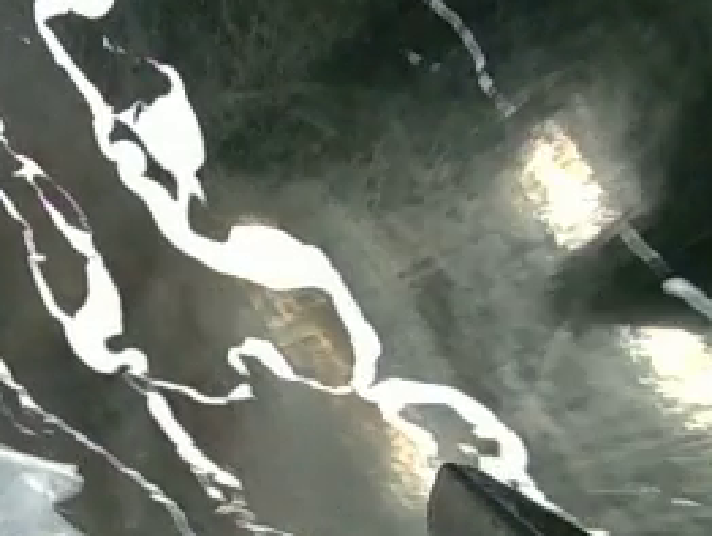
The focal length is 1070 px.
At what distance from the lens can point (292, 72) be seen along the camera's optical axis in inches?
6.67

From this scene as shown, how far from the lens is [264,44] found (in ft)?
0.555

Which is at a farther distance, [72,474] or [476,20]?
[72,474]

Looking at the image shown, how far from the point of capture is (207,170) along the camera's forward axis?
18.4 cm

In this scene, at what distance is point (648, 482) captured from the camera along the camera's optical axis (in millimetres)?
176

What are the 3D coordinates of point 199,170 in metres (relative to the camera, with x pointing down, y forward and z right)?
(-0.017, 0.184, -0.027)

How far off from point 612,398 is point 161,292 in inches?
3.23

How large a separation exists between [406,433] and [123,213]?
65mm

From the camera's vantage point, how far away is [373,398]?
19.0 cm

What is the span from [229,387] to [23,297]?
5.0 cm

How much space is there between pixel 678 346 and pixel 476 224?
3.4 cm

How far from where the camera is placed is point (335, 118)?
0.557 ft

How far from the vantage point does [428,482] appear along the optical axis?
19.4cm

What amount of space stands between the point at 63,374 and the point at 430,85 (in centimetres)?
10.5

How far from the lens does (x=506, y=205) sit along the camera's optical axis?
0.542 ft

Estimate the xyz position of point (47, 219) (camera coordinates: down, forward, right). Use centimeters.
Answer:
(-1.0, 20.3, -6.0)

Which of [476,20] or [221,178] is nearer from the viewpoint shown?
[476,20]

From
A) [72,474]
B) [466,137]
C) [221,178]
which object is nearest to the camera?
[466,137]

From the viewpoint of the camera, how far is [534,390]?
177 millimetres

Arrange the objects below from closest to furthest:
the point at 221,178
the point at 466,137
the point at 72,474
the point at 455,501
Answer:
1. the point at 455,501
2. the point at 466,137
3. the point at 221,178
4. the point at 72,474

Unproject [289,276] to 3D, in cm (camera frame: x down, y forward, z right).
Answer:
(0.2, 18.6, -1.2)

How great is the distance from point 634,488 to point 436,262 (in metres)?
0.048
